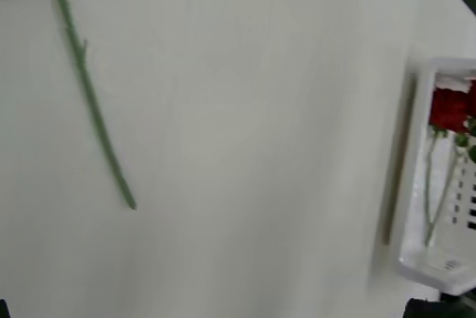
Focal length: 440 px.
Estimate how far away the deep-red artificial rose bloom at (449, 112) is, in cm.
76.4
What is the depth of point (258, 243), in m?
0.498
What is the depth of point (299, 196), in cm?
54.6
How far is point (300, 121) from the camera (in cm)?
53.1
